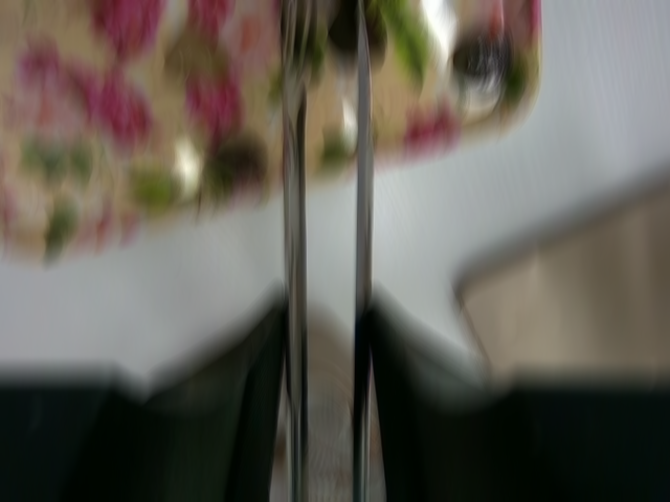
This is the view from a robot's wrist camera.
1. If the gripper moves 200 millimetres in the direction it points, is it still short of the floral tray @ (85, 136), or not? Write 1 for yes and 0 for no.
0
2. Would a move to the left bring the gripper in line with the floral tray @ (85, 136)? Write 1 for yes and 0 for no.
1
